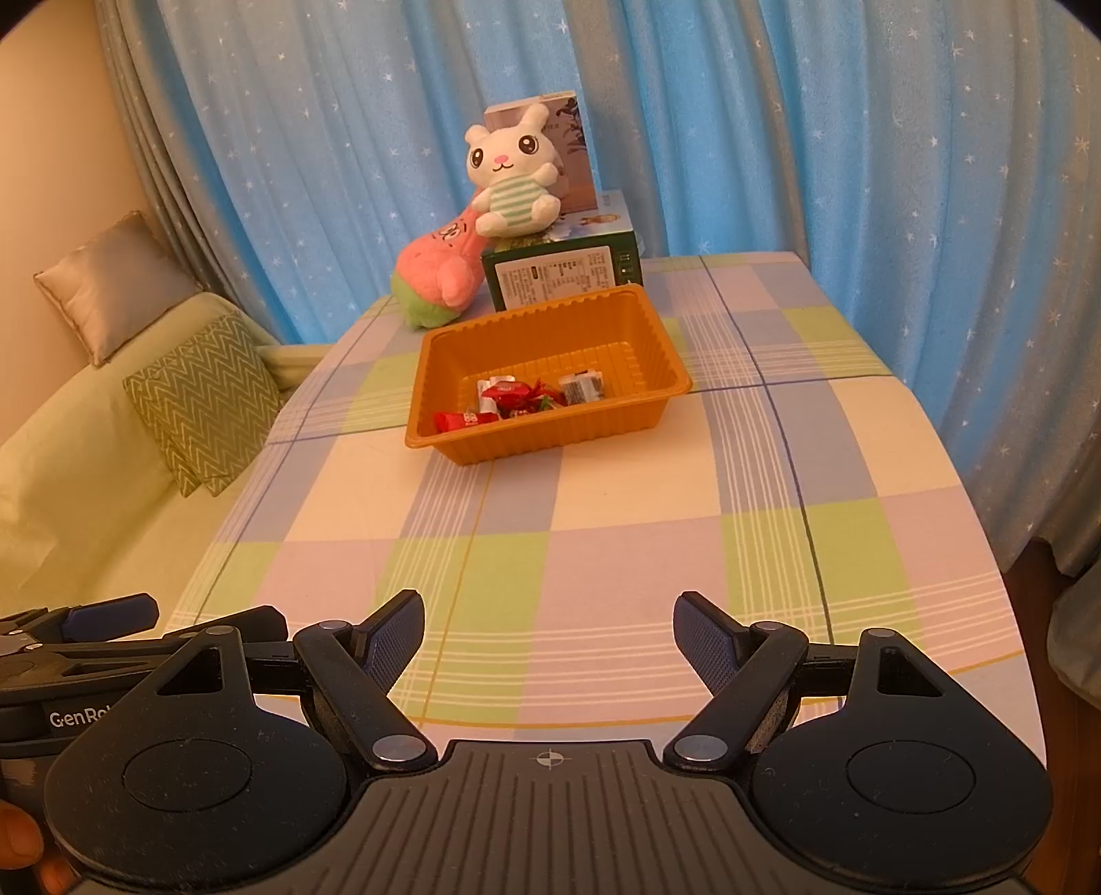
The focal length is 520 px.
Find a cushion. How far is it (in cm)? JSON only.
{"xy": [208, 396], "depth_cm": 114.5}
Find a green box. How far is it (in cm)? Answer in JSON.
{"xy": [590, 250], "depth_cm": 61.5}
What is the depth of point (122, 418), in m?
1.029
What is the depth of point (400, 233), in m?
1.057
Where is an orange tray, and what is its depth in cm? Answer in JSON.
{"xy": [613, 330], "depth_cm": 61.3}
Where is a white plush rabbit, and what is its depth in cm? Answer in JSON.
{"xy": [510, 162], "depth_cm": 57.8}
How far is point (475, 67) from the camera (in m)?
0.732
